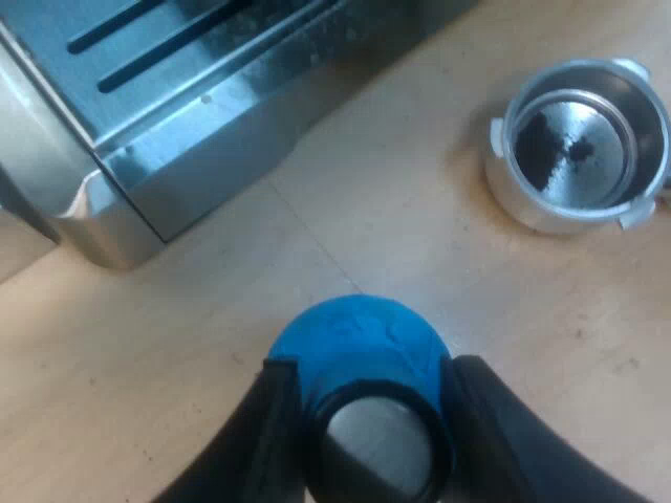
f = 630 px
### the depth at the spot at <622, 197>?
23.1 centimeters.

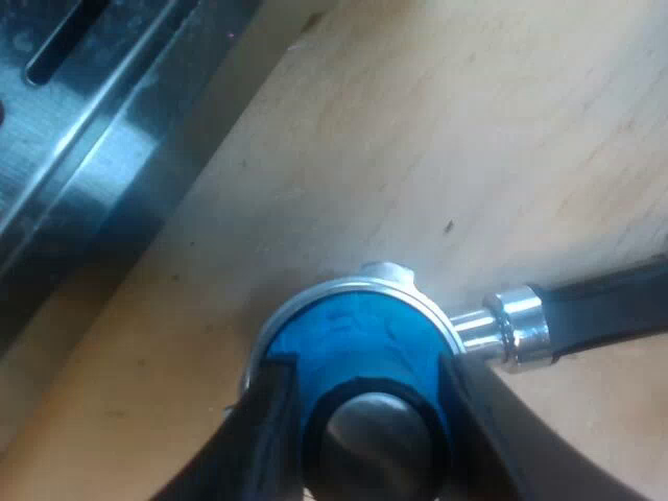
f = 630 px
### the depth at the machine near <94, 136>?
13.9 centimeters.

